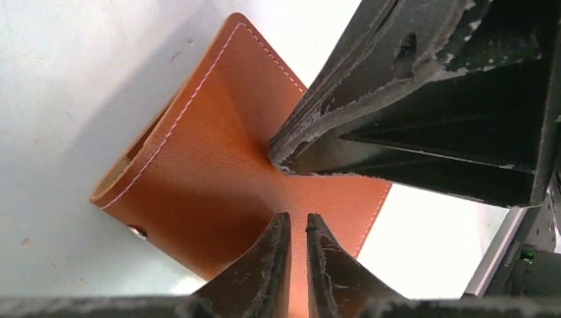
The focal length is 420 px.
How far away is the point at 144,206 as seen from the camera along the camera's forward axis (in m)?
0.13

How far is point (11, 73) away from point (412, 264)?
219 millimetres

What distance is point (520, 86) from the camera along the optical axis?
0.09 metres

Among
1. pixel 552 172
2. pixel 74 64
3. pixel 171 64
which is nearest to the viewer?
pixel 552 172

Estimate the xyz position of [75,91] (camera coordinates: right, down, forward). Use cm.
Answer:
(-5.8, -1.9, 12.3)

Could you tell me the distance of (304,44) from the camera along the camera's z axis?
18.4cm

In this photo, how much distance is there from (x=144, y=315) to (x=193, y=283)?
0.399 ft

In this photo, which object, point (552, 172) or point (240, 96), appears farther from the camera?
point (240, 96)

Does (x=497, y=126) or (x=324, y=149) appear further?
(x=324, y=149)

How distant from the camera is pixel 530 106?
0.09 m

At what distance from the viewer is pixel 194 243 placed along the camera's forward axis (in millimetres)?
135

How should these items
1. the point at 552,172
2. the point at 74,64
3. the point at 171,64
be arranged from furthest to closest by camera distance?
the point at 171,64 → the point at 74,64 → the point at 552,172

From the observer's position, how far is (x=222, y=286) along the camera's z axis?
0.08m

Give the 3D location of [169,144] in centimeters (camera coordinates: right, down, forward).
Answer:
(-3.3, -0.4, 12.8)

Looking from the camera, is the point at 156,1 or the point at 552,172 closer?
the point at 552,172

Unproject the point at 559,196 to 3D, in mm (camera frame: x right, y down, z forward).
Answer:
(67, 9, 97)

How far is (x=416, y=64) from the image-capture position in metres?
0.07

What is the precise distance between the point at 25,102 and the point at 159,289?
2.71 inches

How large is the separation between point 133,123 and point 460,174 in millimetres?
100

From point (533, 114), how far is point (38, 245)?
0.13 m

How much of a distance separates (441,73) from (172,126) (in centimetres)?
8.4

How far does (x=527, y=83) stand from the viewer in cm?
8.3

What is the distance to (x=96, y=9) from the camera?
0.13 metres
